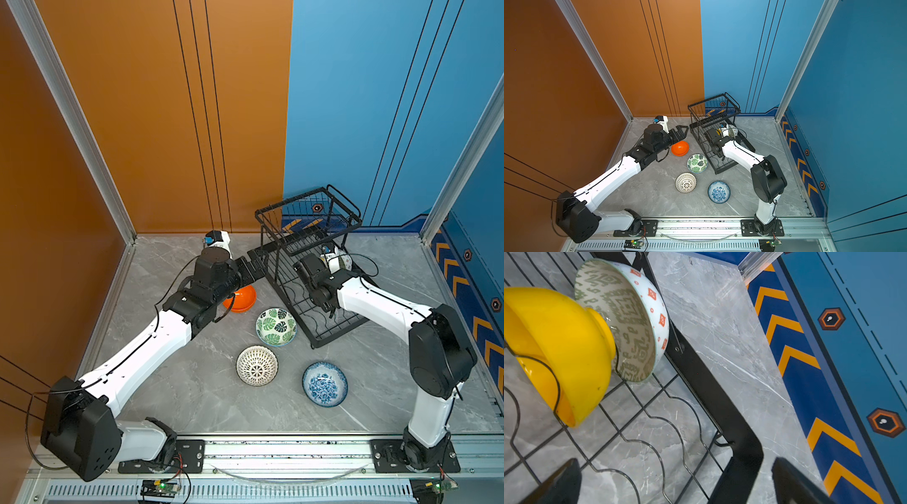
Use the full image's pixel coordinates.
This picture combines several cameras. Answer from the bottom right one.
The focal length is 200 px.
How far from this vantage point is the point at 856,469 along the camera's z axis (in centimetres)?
45.2

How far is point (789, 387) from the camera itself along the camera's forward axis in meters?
0.53

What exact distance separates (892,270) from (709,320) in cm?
31.6

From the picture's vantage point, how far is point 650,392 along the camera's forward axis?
0.26 meters

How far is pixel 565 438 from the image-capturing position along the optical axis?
18.6 centimetres

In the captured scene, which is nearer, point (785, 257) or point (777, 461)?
point (777, 461)

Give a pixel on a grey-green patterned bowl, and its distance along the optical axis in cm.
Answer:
(635,319), 22.8 cm

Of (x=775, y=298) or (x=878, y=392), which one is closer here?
(x=878, y=392)

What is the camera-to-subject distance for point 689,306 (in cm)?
35.3

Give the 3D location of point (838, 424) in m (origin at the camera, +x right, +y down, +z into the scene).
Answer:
(0.269, 0.086, 0.461)

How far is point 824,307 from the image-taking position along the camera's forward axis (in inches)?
17.63

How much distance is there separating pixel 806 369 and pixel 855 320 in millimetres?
126

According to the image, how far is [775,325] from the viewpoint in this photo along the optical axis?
0.53m

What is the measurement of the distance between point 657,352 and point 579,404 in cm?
7.2

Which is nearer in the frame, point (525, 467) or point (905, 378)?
point (525, 467)

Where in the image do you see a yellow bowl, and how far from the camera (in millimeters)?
[554, 343], 108 millimeters

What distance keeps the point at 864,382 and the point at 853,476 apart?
0.18 metres

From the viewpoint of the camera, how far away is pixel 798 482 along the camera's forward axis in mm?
87

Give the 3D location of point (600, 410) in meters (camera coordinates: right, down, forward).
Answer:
(-0.120, 0.034, 0.213)
